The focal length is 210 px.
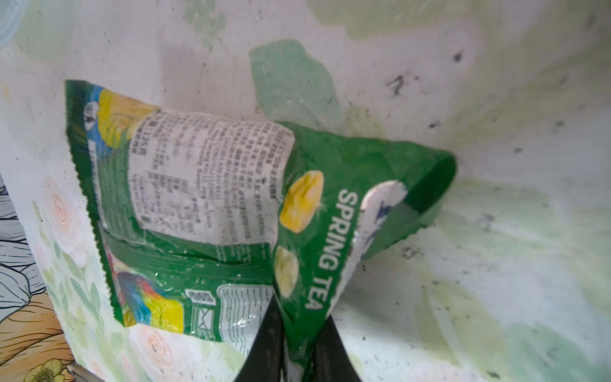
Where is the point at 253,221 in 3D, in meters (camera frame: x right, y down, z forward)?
(-0.016, 0.013, 0.077)

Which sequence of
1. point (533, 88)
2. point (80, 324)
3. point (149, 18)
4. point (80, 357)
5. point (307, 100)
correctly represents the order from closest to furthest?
point (533, 88)
point (307, 100)
point (149, 18)
point (80, 324)
point (80, 357)

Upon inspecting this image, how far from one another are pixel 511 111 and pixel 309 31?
0.230 ft

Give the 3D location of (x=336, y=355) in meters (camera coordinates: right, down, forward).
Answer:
(0.011, 0.047, 0.062)

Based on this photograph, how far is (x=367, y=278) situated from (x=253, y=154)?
0.069 m

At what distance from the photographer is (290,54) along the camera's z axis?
0.284 ft

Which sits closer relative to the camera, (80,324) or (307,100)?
(307,100)

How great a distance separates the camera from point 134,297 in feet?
0.362

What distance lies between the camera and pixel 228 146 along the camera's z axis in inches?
2.83

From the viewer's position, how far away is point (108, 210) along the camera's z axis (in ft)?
0.282

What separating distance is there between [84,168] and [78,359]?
45.2 cm

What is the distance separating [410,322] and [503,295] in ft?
0.111

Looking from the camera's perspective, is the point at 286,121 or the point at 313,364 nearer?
the point at 313,364

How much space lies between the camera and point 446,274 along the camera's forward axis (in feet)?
0.259

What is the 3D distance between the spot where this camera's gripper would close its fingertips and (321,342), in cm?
2.9

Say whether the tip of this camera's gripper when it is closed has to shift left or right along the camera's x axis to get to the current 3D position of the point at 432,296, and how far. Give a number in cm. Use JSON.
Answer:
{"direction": "right", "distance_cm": 5.3}

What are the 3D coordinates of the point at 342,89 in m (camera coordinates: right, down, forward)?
(0.017, -0.033, 0.081)

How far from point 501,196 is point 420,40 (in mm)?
52

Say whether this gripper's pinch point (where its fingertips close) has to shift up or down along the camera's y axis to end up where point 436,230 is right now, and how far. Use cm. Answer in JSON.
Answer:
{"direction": "up", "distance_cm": 3.5}

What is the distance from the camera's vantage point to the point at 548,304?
0.068 meters

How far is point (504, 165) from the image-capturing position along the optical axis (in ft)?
0.213

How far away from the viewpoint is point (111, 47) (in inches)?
5.35

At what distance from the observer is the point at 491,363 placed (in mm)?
79

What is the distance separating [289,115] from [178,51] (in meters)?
0.072

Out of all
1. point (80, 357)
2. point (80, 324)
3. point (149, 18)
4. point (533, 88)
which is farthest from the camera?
point (80, 357)

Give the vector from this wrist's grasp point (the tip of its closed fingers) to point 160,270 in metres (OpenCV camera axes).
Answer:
(-0.061, -0.015, 0.002)

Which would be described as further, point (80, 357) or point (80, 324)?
point (80, 357)
